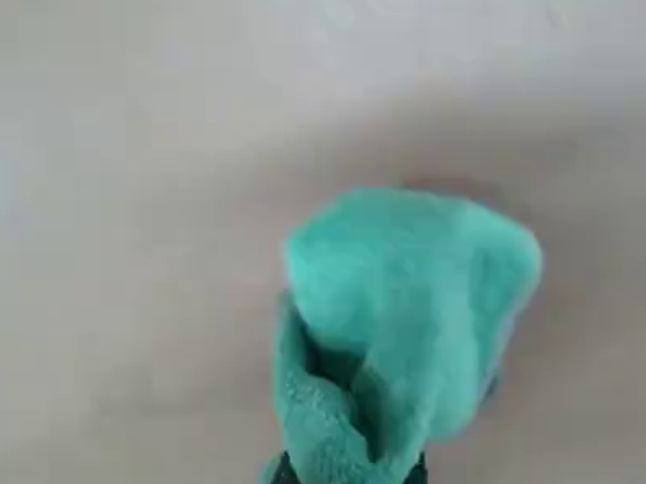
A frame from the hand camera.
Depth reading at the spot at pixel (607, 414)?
approx. 25.8 cm
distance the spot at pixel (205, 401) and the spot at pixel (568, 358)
approx. 16.1 cm
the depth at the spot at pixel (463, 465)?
approx. 27.7 cm
